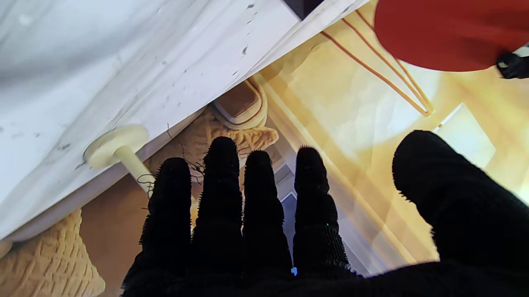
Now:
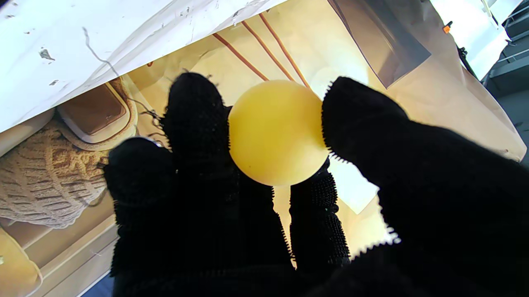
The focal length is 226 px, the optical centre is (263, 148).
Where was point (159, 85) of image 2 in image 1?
[280, 76]
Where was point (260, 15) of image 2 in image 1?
[356, 10]
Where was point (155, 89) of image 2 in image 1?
[278, 79]
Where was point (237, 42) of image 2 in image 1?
[339, 35]
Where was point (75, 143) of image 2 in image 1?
[225, 124]
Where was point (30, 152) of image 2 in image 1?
[196, 131]
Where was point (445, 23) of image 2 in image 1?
out of view
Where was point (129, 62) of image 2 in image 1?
[272, 57]
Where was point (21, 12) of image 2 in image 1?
[254, 19]
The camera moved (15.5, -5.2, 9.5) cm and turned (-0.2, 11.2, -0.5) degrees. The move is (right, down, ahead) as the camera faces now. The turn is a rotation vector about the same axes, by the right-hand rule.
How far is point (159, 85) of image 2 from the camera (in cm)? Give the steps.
Same point in image 1: (280, 76)
Lens distortion: small
With the camera's turn undone = (280, 76) rotated by (0.2, -11.2, 0.5) degrees = (236, 75)
Parallax in x = 236 - 159 = 77 px
Pixels from centre = 236 - 263 = -27 px
Depth = (focal length * move right - pixels from centre * move ahead) / parallax = (226 * 15.5 - (-27) * 9.5) / 77 = (3503 - (-256.5)) / 77 = 3759.5 / 77 = 48.8 cm
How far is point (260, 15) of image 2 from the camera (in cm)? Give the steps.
Same point in image 1: (356, 10)
Lens distortion: small
With the camera's turn undone = (356, 10) rotated by (0.2, -11.2, 0.5) degrees = (309, 18)
Parallax in x = 309 - 260 = 49 px
Pixels from centre = 309 - 263 = 46 px
Depth = (focal length * move right - pixels from centre * move ahead) / parallax = (226 * 15.5 - 46 * 9.5) / 49 = (3503 - 437) / 49 = 3066 / 49 = 62.6 cm
